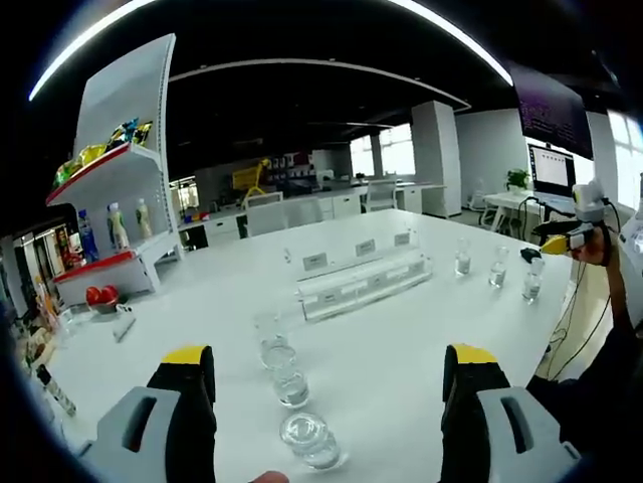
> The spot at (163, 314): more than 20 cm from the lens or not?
Yep.
